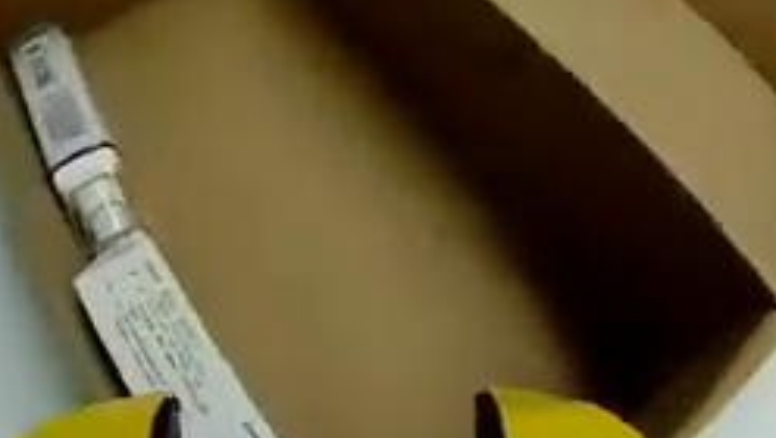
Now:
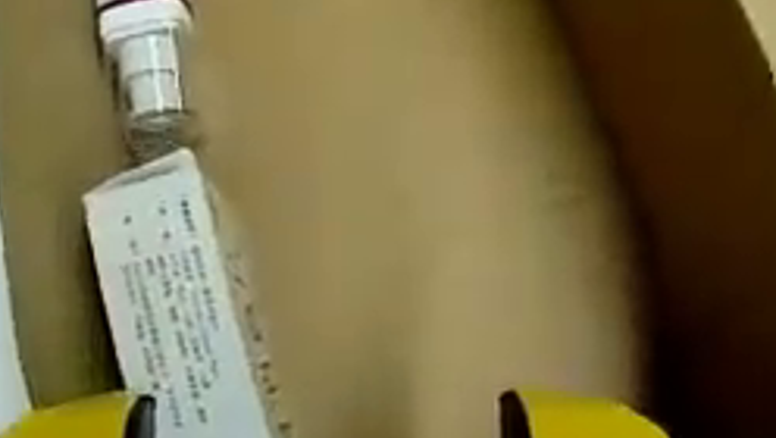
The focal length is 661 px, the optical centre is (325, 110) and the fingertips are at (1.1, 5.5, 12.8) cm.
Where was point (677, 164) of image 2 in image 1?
[522, 154]
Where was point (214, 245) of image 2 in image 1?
[179, 290]
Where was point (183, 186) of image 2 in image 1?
[146, 254]
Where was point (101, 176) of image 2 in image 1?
[84, 269]
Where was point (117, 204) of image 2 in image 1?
[100, 279]
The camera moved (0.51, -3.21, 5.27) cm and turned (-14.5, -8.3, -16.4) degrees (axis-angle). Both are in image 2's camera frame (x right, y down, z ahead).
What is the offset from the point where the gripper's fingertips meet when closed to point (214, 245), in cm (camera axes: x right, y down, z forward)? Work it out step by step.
In image 1: (179, 290)
Lens distortion: small
Corrected for the turn = (179, 290) rotated by (14.5, 8.3, 16.4) degrees = (260, 86)
Disparity in y = 86 − 245 = -159 px
Pixels from centre = 86 − 110 = -24 px
Depth = (focal length × move down − pixels from centre × move ahead) ÷ disparity = (661 × (-3.21) − (-24) × 5.27) ÷ (-159) = (-2121.81 − (-126.48)) ÷ (-159) = -1995.33 ÷ (-159) = 12.5 cm
Right of the camera = (x − centre x) × depth ÷ focal length = (214 − 325) × 12.5 ÷ 661 = -2.1 cm
Down from the camera = (y − centre y) × depth ÷ focal length = (245 − 110) × 12.5 ÷ 661 = 2.6 cm
Offset = (right, down, depth) − fingertips = (-2.1, 2.6, 12.5) − (1.1, 5.5, 12.8) = (-3.2, -2.9, -0.3) cm
Between the fingers? no
